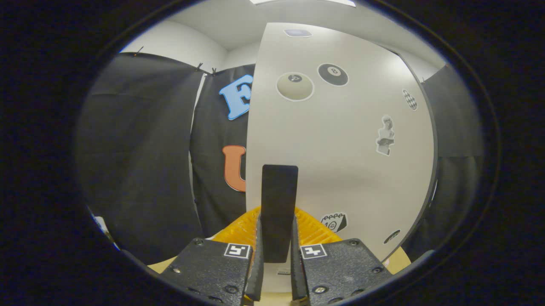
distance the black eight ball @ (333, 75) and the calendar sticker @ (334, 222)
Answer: 9.1 inches
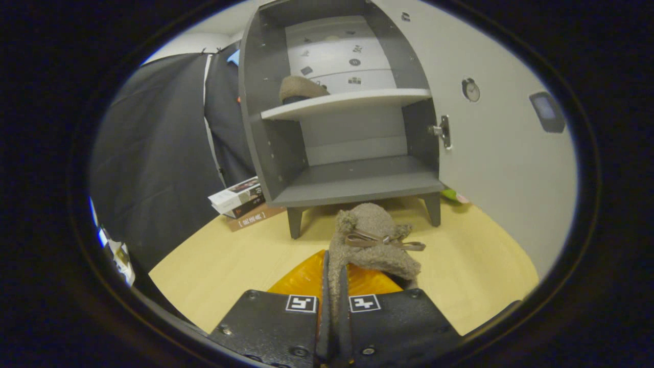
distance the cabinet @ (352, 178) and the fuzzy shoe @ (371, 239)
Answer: 9.3 inches
